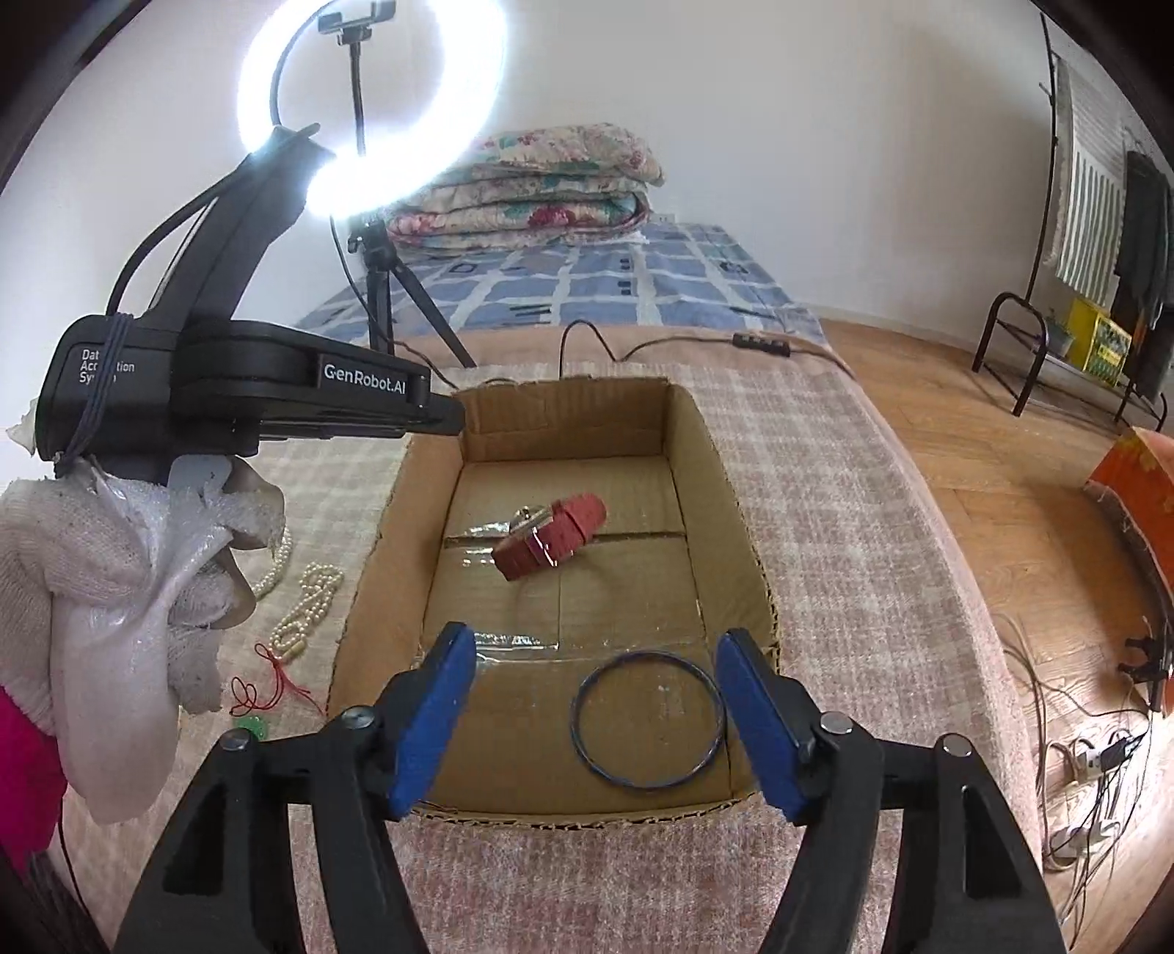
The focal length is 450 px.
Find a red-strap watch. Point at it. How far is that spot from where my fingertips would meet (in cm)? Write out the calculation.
Where the fingertips would meet: at (594, 635), depth ≈ 12.9 cm
Red-strap watch: at (548, 534), depth ≈ 23.9 cm
Forward = object depth - fingertip depth = 23.9 - 12.9 = 11.0 cm
Right of the fingertips ≈ -2.4 cm
Down from the fingertips ≈ -2.4 cm
Distance = √(forward² + right² + down²) = √(11.0² + (-2.4)² + (-2.4)²) = 11.5 cm
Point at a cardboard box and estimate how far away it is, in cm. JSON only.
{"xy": [670, 571], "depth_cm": 25.9}
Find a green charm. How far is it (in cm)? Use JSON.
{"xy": [254, 723], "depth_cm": 18.7}
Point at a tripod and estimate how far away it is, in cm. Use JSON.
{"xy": [368, 230], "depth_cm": 31.6}
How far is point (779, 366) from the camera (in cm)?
45.0
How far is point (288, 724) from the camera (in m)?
0.191
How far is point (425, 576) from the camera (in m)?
0.249
